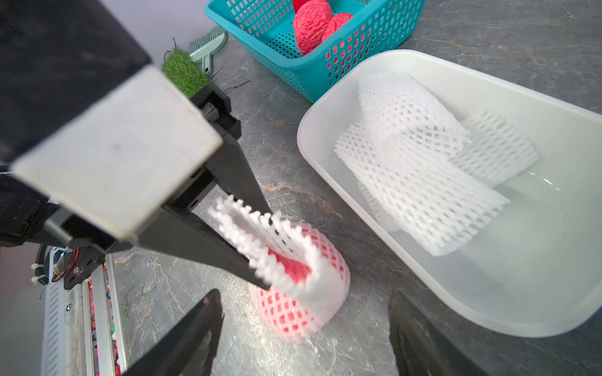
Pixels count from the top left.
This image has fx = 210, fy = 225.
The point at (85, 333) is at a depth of 0.295 m.
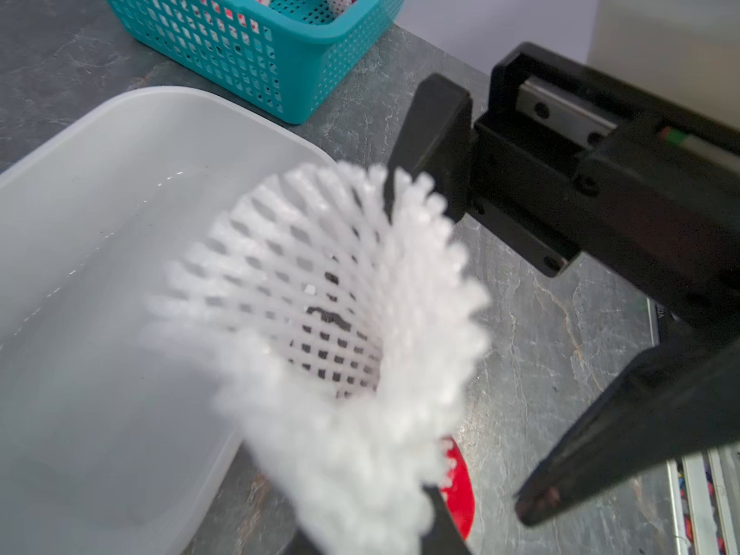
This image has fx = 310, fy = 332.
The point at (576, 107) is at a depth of 0.090 m.
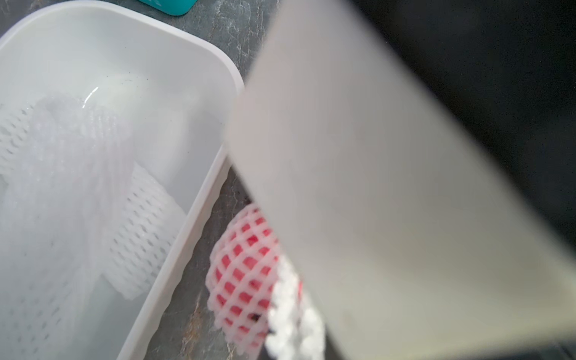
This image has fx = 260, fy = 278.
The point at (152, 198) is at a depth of 0.181 m.
